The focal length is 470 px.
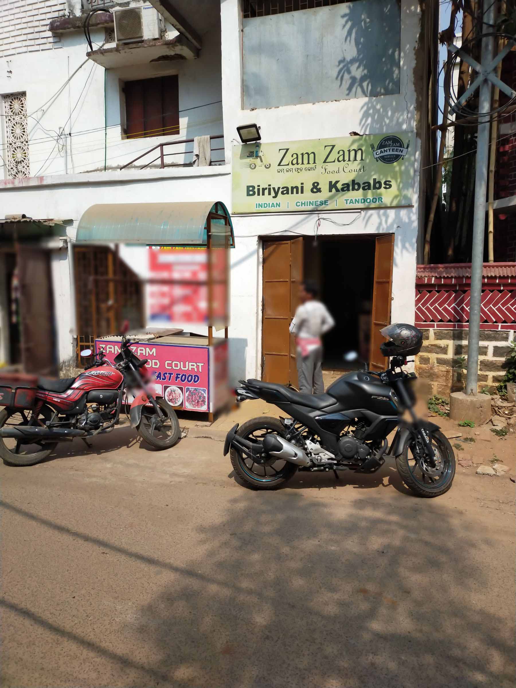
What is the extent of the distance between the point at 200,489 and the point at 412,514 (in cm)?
167

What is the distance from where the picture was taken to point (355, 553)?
293 cm

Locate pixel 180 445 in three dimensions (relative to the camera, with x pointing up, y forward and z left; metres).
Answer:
(-1.07, 5.02, 0.82)

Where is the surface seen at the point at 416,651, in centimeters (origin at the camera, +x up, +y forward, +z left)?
(-137, 212, -71)

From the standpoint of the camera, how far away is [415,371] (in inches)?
243

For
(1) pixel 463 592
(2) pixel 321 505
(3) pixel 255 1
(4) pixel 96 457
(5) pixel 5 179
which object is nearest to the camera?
(1) pixel 463 592

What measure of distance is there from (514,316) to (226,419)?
368 cm

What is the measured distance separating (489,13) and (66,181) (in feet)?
20.2

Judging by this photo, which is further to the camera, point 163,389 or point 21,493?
point 163,389

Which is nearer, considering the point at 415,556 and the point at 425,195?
the point at 415,556

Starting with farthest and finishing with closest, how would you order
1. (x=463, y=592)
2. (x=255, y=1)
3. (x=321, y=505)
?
1. (x=255, y=1)
2. (x=321, y=505)
3. (x=463, y=592)

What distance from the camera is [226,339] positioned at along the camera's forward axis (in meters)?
5.75

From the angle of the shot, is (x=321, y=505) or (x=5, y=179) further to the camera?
(x=5, y=179)

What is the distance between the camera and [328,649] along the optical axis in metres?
2.13

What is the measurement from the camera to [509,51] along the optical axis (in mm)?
6078

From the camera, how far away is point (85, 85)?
995cm

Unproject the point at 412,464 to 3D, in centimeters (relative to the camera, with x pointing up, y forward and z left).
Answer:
(-101, 396, -130)

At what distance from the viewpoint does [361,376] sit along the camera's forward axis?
139 inches

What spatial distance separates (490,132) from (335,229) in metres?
2.36

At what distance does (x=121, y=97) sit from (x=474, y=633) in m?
10.6

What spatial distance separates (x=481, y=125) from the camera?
17.3 feet

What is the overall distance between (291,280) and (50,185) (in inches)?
194

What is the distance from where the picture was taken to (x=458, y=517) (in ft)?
11.3
